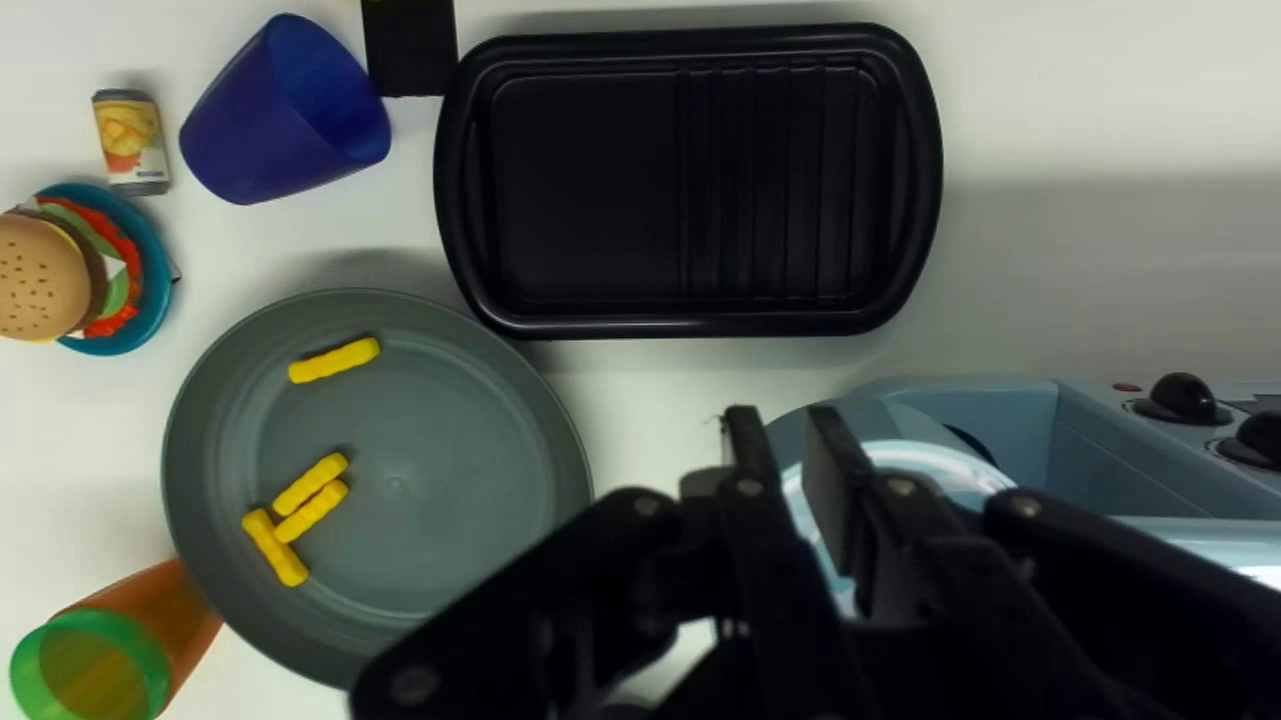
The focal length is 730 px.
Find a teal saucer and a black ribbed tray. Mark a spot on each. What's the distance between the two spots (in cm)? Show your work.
Teal saucer: pixel (151, 264), depth ≈ 41.5 cm
Black ribbed tray: pixel (589, 180), depth ≈ 39.3 cm
Offset in the image plane ≈ 25.3 cm
Depth offset = 41.5 - 39.3 = 2.2 cm
Straight-line distance = sqrt(offset in the image plane^2 + depth offset^2) = sqrt(25.3^2 + 2.2^2) = 25.4 cm
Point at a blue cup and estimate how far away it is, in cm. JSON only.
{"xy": [269, 121], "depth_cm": 33.8}
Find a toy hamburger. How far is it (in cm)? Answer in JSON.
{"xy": [55, 276], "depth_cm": 37.3}
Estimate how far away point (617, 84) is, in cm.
37.5
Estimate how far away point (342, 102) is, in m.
0.374
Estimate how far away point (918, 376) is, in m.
0.418
